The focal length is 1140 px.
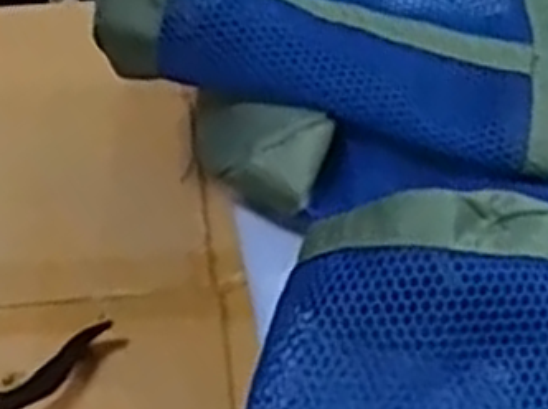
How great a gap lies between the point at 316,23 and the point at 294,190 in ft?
0.280

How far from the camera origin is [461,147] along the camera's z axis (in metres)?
0.477

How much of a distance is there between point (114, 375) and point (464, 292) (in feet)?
0.645

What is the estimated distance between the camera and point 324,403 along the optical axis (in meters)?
0.370

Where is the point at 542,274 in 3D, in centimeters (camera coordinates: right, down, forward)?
(8.6, 2.2, 37.4)

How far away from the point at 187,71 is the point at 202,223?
105 millimetres

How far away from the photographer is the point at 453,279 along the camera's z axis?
369 millimetres

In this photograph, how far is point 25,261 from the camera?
0.565 m

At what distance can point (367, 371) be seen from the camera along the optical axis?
14.57 inches

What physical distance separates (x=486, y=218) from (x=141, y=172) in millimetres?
245

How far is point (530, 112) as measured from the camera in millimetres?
478

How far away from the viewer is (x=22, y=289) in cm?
55.3

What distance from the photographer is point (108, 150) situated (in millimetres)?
602

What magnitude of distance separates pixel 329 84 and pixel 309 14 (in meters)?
0.032

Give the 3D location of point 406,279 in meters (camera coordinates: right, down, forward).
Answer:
(0.042, 0.024, 0.370)

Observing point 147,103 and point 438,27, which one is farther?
point 147,103

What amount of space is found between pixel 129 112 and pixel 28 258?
0.322 ft

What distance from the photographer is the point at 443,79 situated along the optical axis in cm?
49.0

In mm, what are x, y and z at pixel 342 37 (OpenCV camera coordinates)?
(29, -72, 488)
